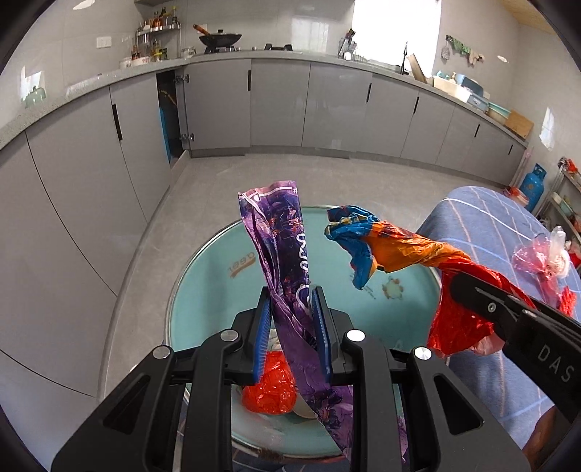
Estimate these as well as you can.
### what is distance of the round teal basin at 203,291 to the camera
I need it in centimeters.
About 18.6 centimetres.

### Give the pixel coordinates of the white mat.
No white mat in view, so I can't say.

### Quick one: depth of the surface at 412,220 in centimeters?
I'd estimate 123.0 centimetres.

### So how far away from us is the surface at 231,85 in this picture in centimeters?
It's about 116.1 centimetres away.

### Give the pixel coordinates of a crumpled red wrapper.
271,389

